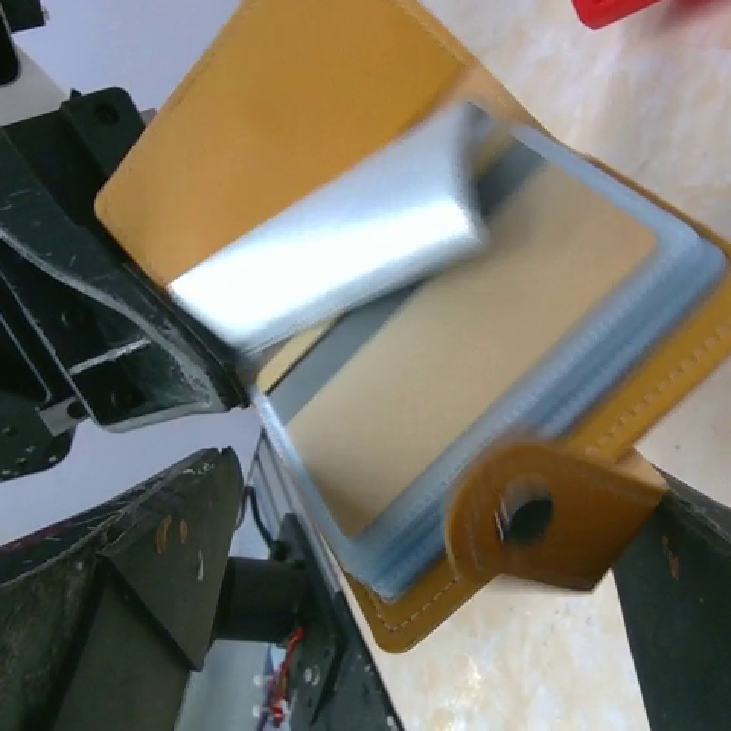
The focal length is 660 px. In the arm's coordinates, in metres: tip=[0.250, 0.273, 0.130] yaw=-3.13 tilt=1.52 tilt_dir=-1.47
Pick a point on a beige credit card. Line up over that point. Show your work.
Beige credit card: pixel (472, 366)
Going straight down, the gripper lands at: (413, 460)
Gap right in the picture ≈ 0.029 m
Gap up in the picture ≈ 0.009 m
Picture right, in the arm's axes = (cos(yaw), sin(yaw)) = (cos(-3.13), sin(-3.13)) = (-1.000, -0.012)
Picture up, in the arm's axes = (-sin(yaw), cos(yaw)) = (0.012, -1.000)
Move = gap right × picture right + gap up × picture up = 0.029 × (-1.000, -0.012) + 0.009 × (0.012, -1.000) = (-0.029, -0.009) m
Target = tip + move = (0.250, 0.273) + (-0.029, -0.009) = (0.221, 0.264) m
Distance to move = √((-0.029)² + (-0.009)²) = 0.030 m
Already lined up (within 0.02 m)? 0.030 ≥ 0.02, so no
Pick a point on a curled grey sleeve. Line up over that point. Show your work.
Curled grey sleeve: pixel (320, 267)
Going straight down, the gripper lands at: (413, 460)
Gap right in the picture ≈ 0.012 m (as if seen from straight overhead; perspective puts the point's pixel left of the landing spot)
Gap up in the picture ≈ 0.036 m
Picture right, in the arm's axes = (cos(yaw), sin(yaw)) = (cos(-3.13), sin(-3.13)) = (-1.000, -0.012)
Picture up, in the arm's axes = (-sin(yaw), cos(yaw)) = (0.012, -1.000)
Move = gap right × picture right + gap up × picture up = 0.012 × (-1.000, -0.012) + 0.036 × (0.012, -1.000) = (-0.012, -0.036) m
Target = tip + move = (0.250, 0.273) + (-0.012, -0.036) = (0.238, 0.237) m
Distance to move = √((-0.012)² + (-0.036)²) = 0.038 m
Already lined up (within 0.02 m)? 0.038 ≥ 0.02, so no
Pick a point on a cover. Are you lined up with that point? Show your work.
Cover: pixel (303, 92)
Going straight down, the gripper lands at: (413, 460)
Gap right in the picture ≈ 0.019 m (as if seen from straight overhead; perspective puts the point's pixel left of the landing spot)
Gap up in the picture ≈ 0.086 m
Picture right, in the arm's axes = (cos(yaw), sin(yaw)) = (cos(-3.13), sin(-3.13)) = (-1.000, -0.012)
Picture up, in the arm's axes = (-sin(yaw), cos(yaw)) = (0.012, -1.000)
Move = gap right × picture right + gap up × picture up = 0.019 × (-1.000, -0.012) + 0.086 × (0.012, -1.000) = (-0.018, -0.086) m
Target = tip + move = (0.250, 0.273) + (-0.018, -0.086) = (0.232, 0.187) m
Distance to move = √((-0.018)² + (-0.086)²) = 0.088 m
Lined up (within 0.02 m)? 0.088 ≥ 0.02, so no
